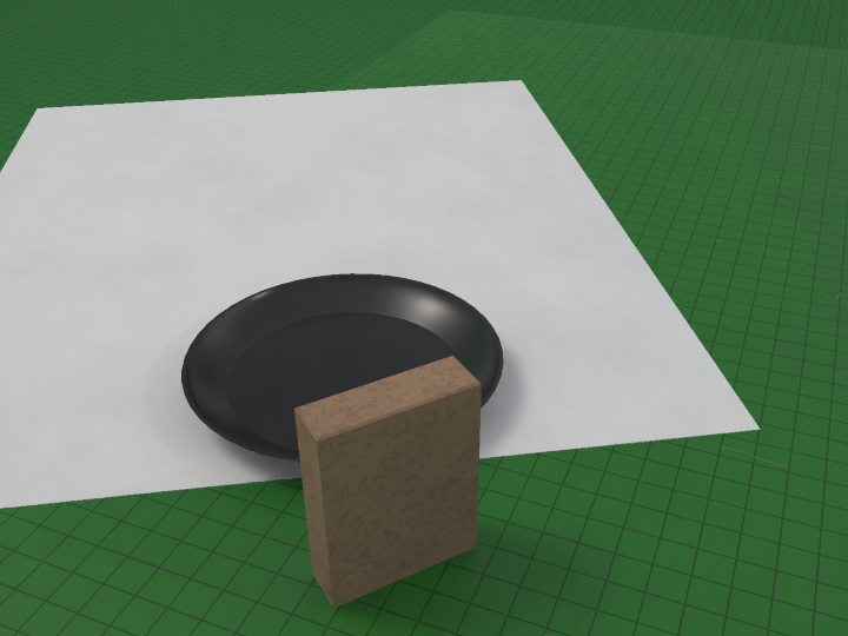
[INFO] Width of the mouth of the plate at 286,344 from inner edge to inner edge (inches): 5.6
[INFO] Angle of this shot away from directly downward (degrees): 57
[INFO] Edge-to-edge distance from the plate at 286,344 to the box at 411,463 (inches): 1.0
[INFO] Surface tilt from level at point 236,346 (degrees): 30
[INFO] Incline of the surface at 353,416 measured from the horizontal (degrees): 0
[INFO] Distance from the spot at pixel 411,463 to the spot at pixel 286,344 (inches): 6.4
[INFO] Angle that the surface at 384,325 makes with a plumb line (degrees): 90
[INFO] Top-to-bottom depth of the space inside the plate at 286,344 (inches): 0.5
